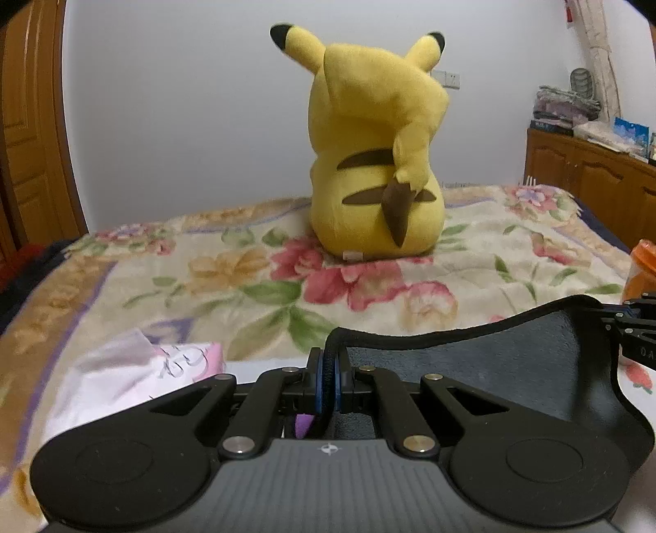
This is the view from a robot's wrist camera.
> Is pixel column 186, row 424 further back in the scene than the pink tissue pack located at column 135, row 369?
No.
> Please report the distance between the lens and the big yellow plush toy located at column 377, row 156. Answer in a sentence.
The camera sees the big yellow plush toy located at column 377, row 156 at a depth of 43.3 centimetres.
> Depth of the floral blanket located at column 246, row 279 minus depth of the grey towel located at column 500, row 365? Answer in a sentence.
Relative to the grey towel located at column 500, row 365, the floral blanket located at column 246, row 279 is further back by 27.0 centimetres.
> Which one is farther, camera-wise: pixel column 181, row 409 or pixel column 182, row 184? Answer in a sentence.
Between pixel column 181, row 409 and pixel column 182, row 184, the more distant from the lens is pixel column 182, row 184.
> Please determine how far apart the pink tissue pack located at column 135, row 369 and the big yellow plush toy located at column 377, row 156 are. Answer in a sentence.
The direct distance between the pink tissue pack located at column 135, row 369 and the big yellow plush toy located at column 377, row 156 works out to 41.6 centimetres.
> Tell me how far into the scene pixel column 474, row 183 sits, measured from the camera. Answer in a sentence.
From the viewpoint of this photo, pixel column 474, row 183 is 156.7 centimetres away.
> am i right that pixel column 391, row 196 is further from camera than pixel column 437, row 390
Yes.
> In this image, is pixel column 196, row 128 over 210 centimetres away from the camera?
No.
